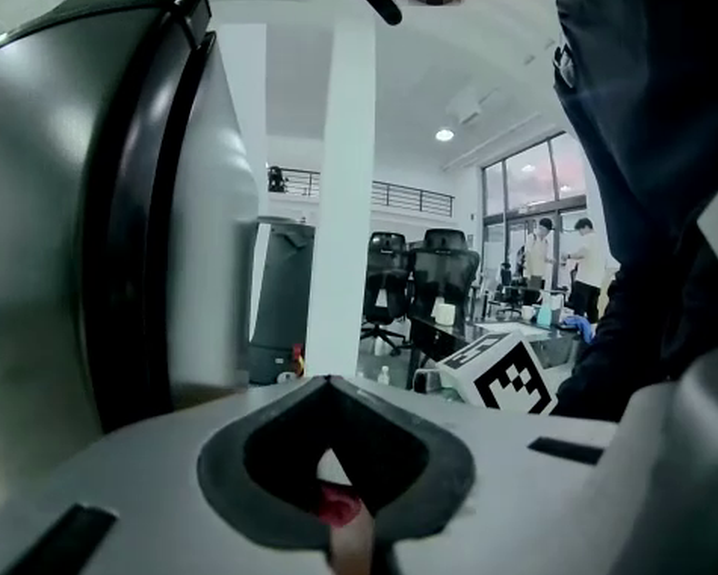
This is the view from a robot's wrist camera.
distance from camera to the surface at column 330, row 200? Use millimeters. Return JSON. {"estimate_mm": 881}
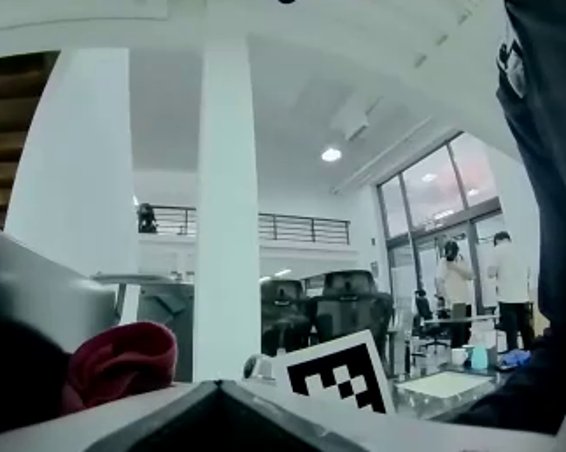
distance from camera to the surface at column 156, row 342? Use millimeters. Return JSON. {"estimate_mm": 140}
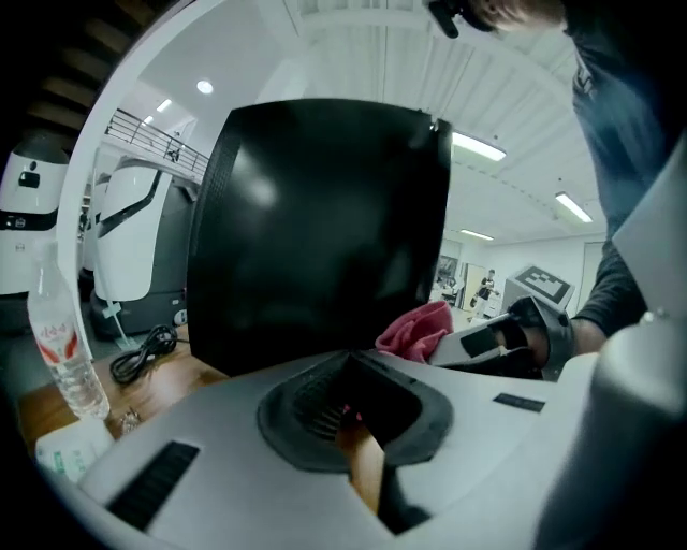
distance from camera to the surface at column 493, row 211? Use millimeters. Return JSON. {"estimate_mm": 3138}
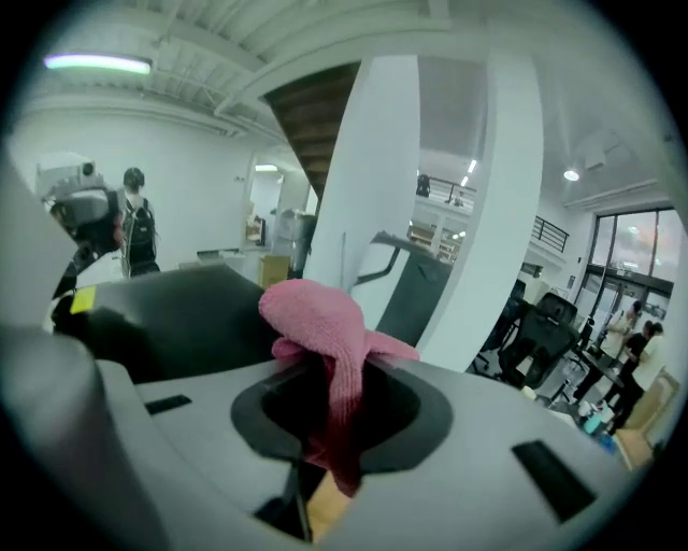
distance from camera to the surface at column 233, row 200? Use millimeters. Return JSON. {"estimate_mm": 2802}
